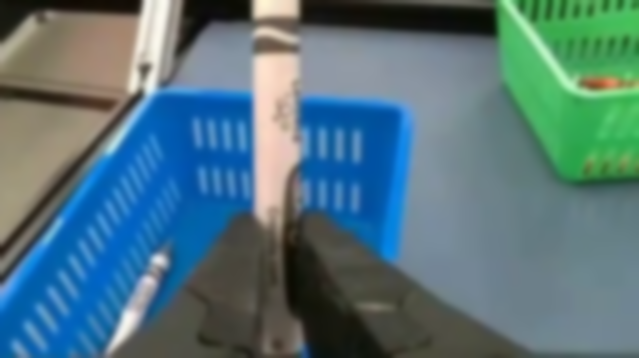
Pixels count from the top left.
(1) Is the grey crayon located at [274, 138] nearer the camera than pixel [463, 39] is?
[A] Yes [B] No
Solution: [A] Yes
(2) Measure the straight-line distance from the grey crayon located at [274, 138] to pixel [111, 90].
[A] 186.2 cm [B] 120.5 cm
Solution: [A] 186.2 cm
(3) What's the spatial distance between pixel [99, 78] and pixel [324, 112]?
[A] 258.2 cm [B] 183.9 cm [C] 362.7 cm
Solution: [B] 183.9 cm
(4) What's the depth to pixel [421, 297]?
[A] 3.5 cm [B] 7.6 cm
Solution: [B] 7.6 cm
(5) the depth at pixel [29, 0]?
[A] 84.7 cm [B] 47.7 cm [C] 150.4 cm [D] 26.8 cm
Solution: [B] 47.7 cm
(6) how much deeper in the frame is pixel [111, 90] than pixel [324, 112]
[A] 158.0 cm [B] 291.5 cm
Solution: [A] 158.0 cm
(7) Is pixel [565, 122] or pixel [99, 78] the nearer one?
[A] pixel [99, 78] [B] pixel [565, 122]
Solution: [B] pixel [565, 122]
